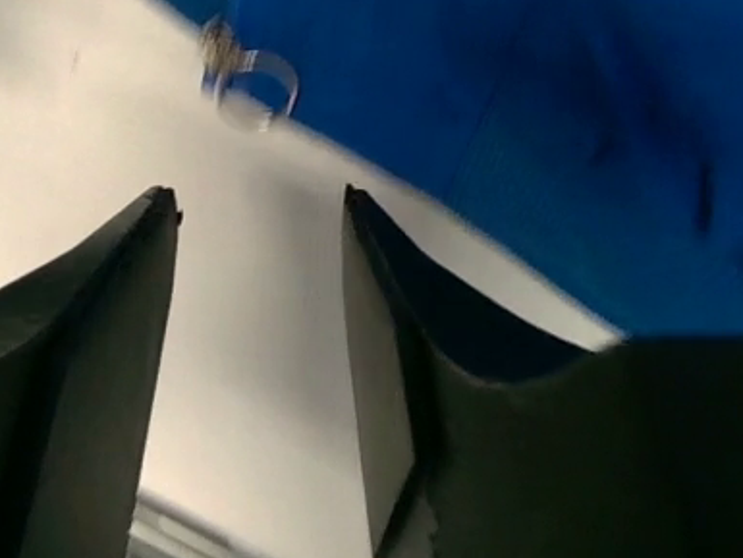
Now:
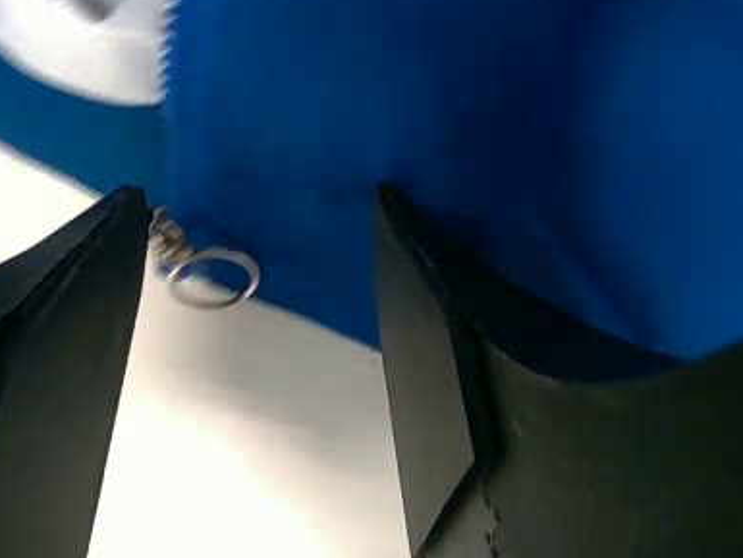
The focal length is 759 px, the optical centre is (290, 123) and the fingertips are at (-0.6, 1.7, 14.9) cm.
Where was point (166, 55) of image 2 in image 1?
out of view
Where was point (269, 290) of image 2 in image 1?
[305, 116]
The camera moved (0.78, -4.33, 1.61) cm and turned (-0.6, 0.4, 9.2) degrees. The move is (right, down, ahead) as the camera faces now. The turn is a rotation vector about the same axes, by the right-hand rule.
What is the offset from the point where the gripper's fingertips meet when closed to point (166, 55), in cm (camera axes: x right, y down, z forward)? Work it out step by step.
Match in image 1: out of view, so can't triangulate
Depth by eye ≈ 14.8 cm
Right of the camera = (x - centre x) * depth / focal length = (166 - 290) * 14.8 / 759 = -2.4 cm
Down from the camera = (y - centre y) * depth / focal length = (55 - 123) * 14.8 / 759 = -1.3 cm
From the fingertips = (right, down, depth) - fingertips = (-2.4, -1.3, 14.8) - (-0.6, 1.7, 14.9) = (-1.8, -3.0, -0.1) cm
Would the fingertips close on that exact spot? no
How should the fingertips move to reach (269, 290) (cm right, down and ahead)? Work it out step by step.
Match in image 1: (305, 116)
Lens distortion: small
With the camera's turn undone = (305, 116) rotated by (0.6, -0.4, -9.2) degrees = (298, 106)
Parallax in y = 106 - 290 = -184 px
Pixels from centre = 106 - 123 = -17 px
Depth = (focal length * move down - pixels from centre * move ahead) / parallax = (759 * (-4.33) - (-17) * 1.61) / (-184) = (-3286.47 - (-27.37)) / (-184) = -3259.1 / (-184) = 17.7 cm
Right of the camera = (x - centre x) * depth / focal length = (269 - 290) * 17.7 / 759 = -0.5 cm
Down from the camera = (y - centre y) * depth / focal length = (290 - 123) * 17.7 / 759 = 3.9 cm
From the fingertips = (right, down, depth) - fingertips = (-0.5, 3.9, 17.7) - (-0.6, 1.7, 14.9) = (0.1, 2.2, 2.8) cm
Would the fingertips close on that exact spot? no
